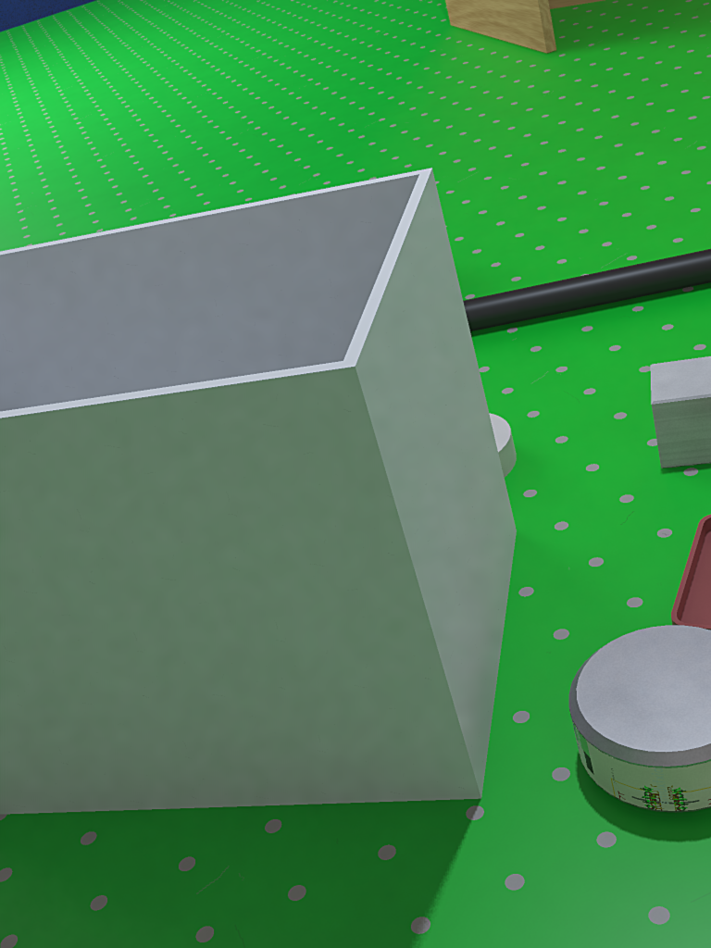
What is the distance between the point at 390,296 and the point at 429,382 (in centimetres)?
6.0

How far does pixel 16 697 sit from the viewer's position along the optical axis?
551mm

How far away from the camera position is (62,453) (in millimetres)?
466

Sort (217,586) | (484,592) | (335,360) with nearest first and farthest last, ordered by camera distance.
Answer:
1. (217,586)
2. (484,592)
3. (335,360)

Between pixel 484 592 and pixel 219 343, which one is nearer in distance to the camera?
pixel 484 592

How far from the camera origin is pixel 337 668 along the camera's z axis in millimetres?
502

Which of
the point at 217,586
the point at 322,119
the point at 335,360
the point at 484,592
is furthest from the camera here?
the point at 322,119

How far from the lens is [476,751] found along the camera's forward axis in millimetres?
531

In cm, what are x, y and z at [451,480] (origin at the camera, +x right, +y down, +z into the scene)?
(4.4, 0.3, 54.4)

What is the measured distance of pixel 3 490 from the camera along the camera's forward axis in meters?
0.482

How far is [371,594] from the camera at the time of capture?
476 millimetres

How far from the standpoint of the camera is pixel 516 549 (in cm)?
67.8

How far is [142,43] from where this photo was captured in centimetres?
245.0

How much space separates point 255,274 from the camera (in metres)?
0.626

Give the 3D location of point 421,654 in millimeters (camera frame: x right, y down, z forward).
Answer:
(27, 74, 489)

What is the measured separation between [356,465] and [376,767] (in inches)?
6.32

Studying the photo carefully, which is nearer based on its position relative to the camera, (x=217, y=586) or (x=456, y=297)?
(x=217, y=586)

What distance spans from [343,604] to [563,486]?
0.273 metres

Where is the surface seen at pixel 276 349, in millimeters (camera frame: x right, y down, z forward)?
(-43, -67, 648)

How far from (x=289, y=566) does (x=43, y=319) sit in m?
0.270

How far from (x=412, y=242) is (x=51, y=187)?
4.078ft

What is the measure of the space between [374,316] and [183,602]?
0.476 ft
